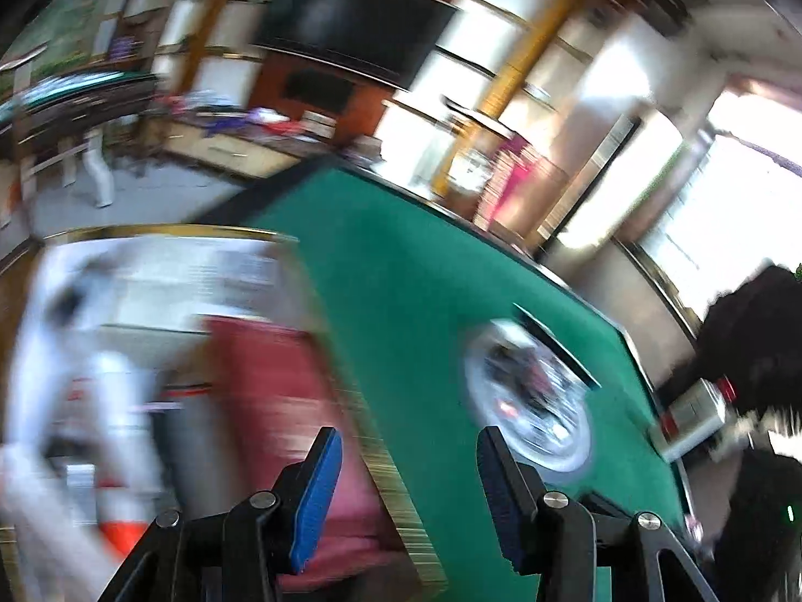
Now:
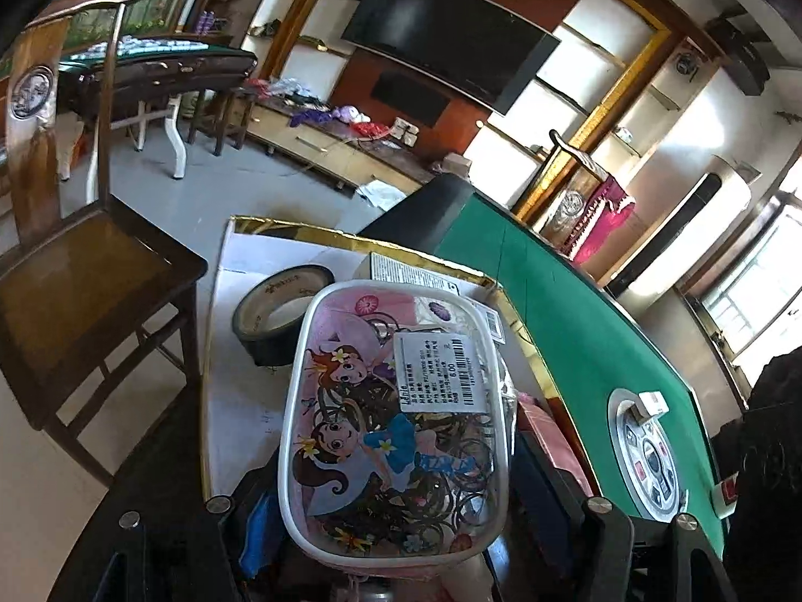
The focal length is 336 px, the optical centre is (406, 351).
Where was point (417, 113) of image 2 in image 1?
[326, 103]
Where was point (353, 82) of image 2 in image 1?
[267, 84]
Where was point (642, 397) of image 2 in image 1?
[505, 329]
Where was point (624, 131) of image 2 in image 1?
[540, 90]
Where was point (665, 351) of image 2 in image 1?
[607, 299]
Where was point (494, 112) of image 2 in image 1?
[398, 89]
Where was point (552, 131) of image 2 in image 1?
[442, 95]
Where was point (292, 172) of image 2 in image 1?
[211, 182]
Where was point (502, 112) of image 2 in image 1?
[405, 88]
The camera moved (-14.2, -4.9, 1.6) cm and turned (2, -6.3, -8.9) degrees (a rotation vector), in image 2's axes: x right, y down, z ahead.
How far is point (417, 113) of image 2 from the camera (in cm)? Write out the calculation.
In image 1: (326, 103)
Lens distortion: too large to triangulate
Depth ~ 177.5 cm
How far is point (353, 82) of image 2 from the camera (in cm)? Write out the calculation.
In image 1: (267, 84)
Lens distortion: too large to triangulate
Depth ~ 171.3 cm
